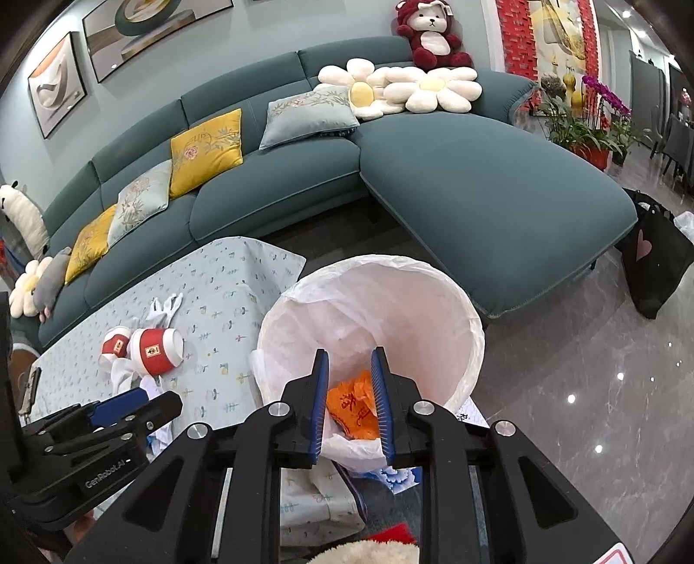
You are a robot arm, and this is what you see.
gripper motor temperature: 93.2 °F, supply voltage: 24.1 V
[request] The white-lined round trash bin @ (x=471, y=330) and pixel (x=271, y=71): which one is nearer to the camera? Use a full sentence.
[reply] Of the white-lined round trash bin @ (x=471, y=330) and pixel (x=271, y=71), nearest the camera position is the white-lined round trash bin @ (x=471, y=330).
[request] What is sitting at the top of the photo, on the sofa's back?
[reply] It is a plush toy in a dark red outfit.
[request] How much farther away does pixel (x=352, y=227) sit than pixel (x=214, y=452) in inches? Use a full sentence.
[reply] Pixel (x=352, y=227) is more remote from the camera than pixel (x=214, y=452) by 44.8 inches.
[request] What distance is the teal sectional sofa @ (x=477, y=182) from the camera at in inches? Use a full sentence.
[reply] From the viewpoint of this photo, the teal sectional sofa @ (x=477, y=182) is 21.4 inches away.
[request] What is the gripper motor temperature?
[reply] The gripper motor temperature is 93.2 °F.
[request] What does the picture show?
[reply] A black gripper is held over a white-lined bin with something orange inside, in a room with a teal sofa and a cloth-covered table.
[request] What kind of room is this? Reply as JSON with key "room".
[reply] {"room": "living room"}
